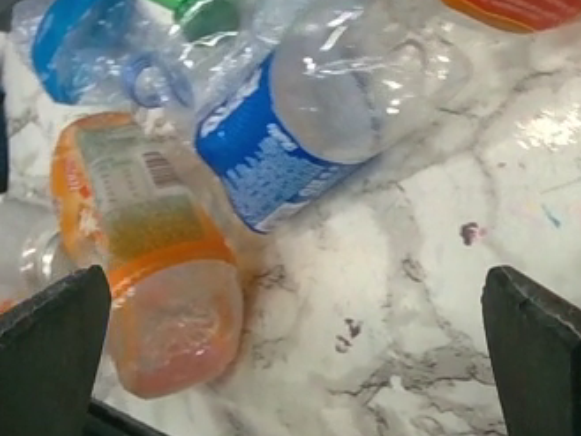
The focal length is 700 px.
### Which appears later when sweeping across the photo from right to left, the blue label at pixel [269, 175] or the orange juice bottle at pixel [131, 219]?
the orange juice bottle

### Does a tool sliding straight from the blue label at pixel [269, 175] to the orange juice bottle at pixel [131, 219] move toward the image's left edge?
yes

